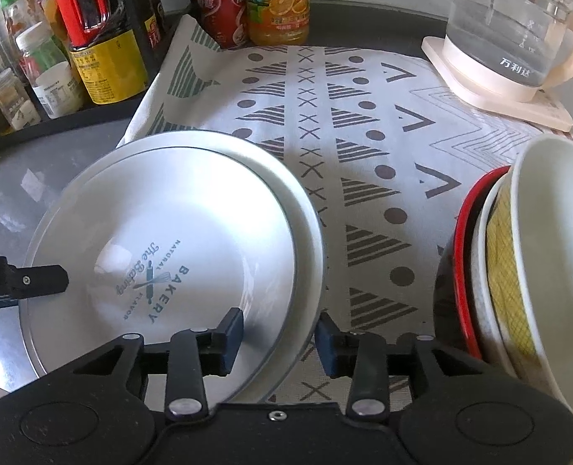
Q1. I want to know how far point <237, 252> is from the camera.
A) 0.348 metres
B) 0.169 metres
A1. B) 0.169 metres

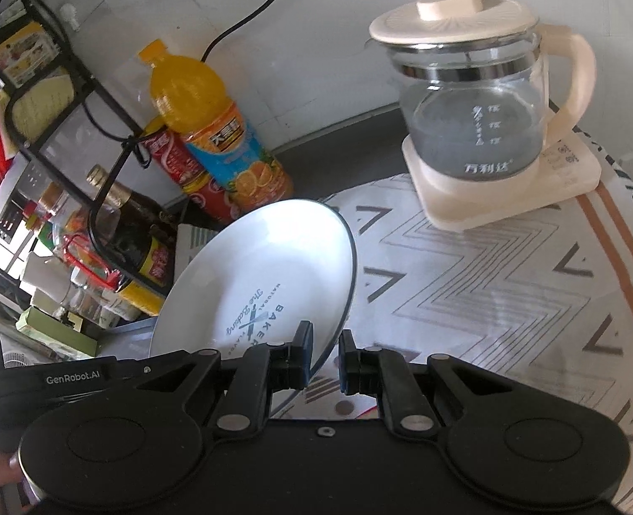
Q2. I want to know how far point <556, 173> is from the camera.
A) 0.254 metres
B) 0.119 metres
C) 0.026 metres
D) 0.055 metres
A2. A) 0.254 metres

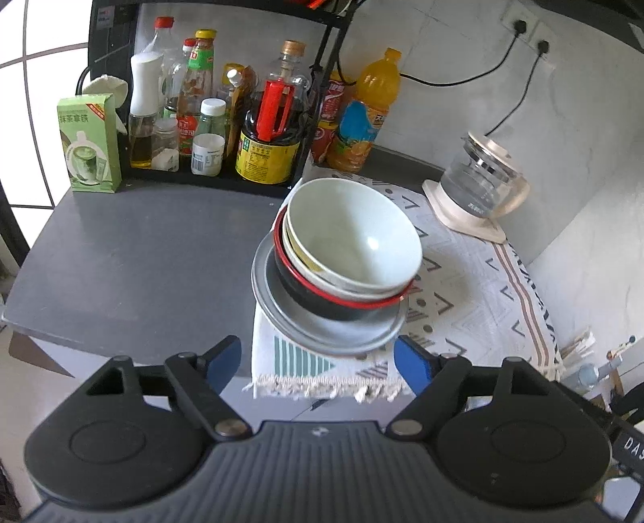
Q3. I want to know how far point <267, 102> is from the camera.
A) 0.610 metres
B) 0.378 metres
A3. B) 0.378 metres

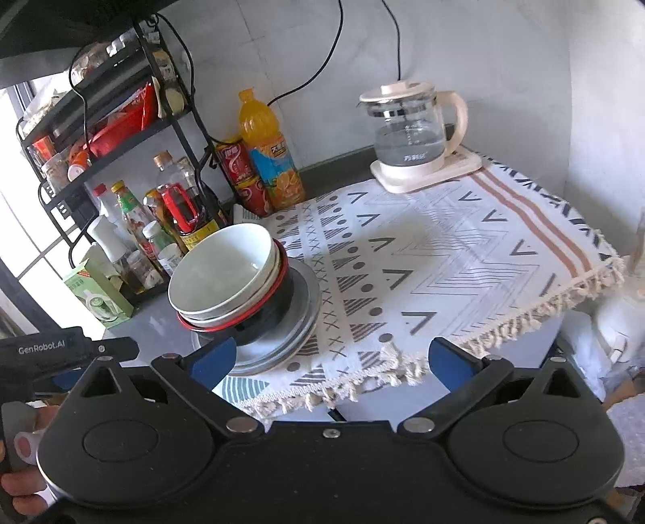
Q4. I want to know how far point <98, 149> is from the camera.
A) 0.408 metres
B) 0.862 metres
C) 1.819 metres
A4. A) 0.408 metres

